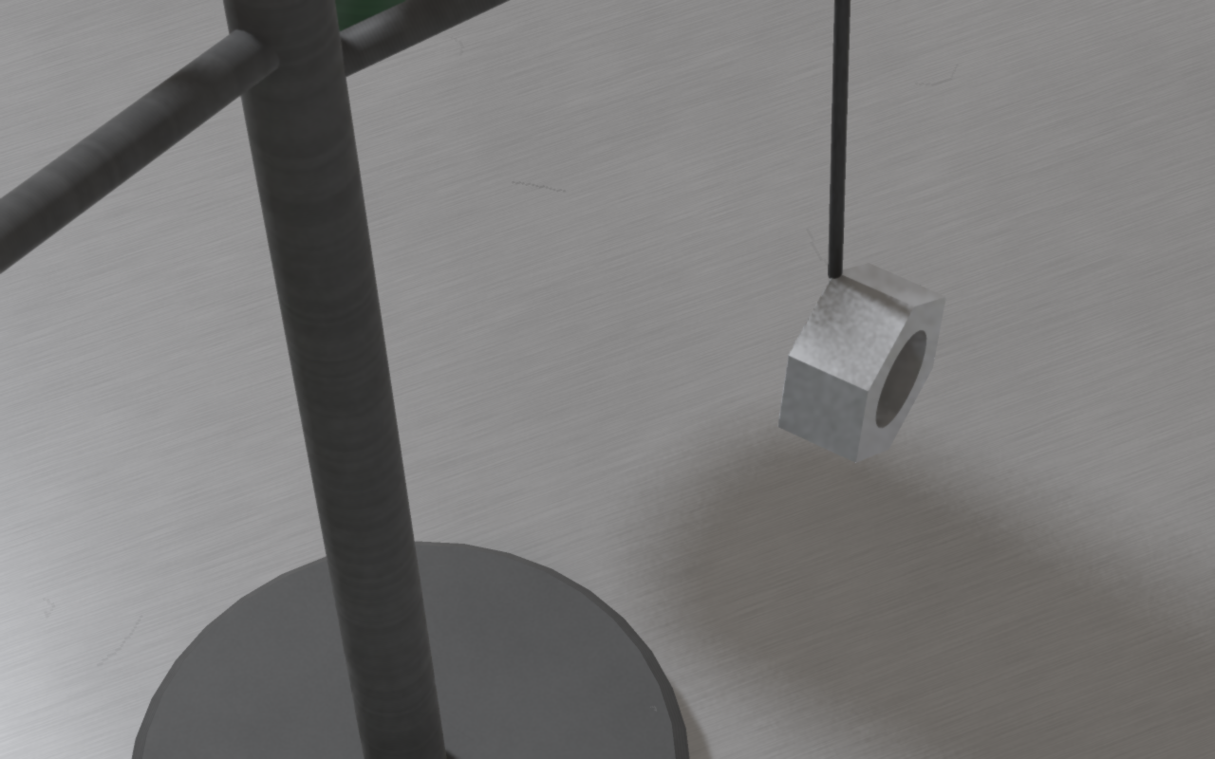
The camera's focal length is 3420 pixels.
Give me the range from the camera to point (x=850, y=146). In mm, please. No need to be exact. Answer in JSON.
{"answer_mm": 823}
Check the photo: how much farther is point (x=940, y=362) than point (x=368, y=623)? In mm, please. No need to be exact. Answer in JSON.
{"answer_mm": 135}
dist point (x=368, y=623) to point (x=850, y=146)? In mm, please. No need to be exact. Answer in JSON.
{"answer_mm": 227}
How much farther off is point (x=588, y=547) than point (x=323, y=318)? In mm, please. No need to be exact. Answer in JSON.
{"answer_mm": 185}
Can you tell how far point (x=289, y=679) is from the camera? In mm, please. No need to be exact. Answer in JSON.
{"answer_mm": 722}
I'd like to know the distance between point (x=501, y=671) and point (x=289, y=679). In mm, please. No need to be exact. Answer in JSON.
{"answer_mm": 45}
